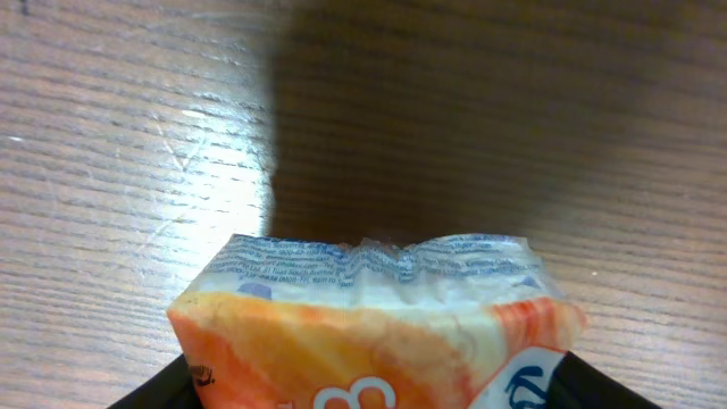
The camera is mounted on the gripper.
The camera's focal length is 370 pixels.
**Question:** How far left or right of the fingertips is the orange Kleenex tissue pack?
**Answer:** right by 1.3 centimeters

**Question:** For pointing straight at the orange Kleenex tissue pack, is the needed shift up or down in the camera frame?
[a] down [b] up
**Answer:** b

